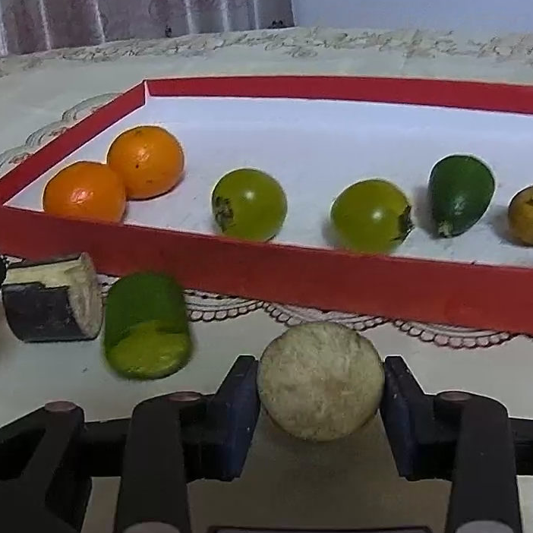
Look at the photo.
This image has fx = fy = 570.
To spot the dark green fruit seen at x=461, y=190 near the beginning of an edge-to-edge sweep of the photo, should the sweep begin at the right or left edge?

right

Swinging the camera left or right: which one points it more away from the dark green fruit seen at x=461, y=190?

left

